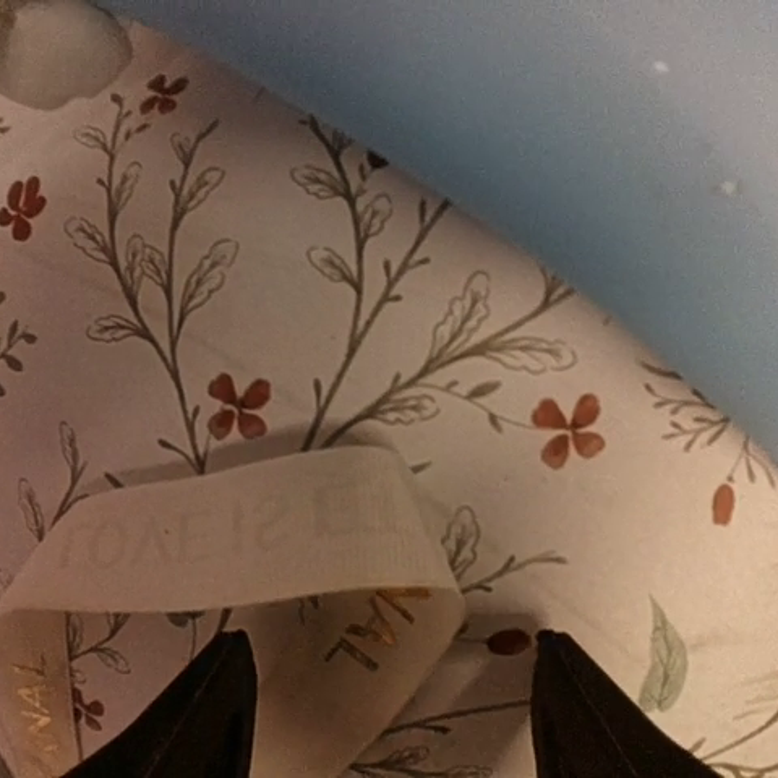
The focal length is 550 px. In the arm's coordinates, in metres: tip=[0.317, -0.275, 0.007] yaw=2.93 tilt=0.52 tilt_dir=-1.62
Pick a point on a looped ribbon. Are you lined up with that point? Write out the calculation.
Looped ribbon: at (336, 525)
Going straight down, the gripper lands at: (394, 652)
Gap right in the image ≈ -0.009 m
Gap up in the image ≈ 0.027 m
Image right, in the arm's axes = (cos(yaw), sin(yaw)) = (cos(2.93), sin(2.93)) = (-0.978, 0.210)
Image up, in the arm's axes = (-sin(yaw), cos(yaw)) = (-0.210, -0.978)
Move = gap right · image right + gap up · image up = -0.009 · (-0.978, 0.210) + 0.027 · (-0.210, -0.978) = (0.003, -0.028) m
Target = tip + move = (0.317, -0.275) + (0.003, -0.028) = (0.320, -0.303) m
Length of the move = √(0.003² + (-0.028)²) = 0.028 m
Lined up (within 0.02 m)? 0.028 ≥ 0.02, so no
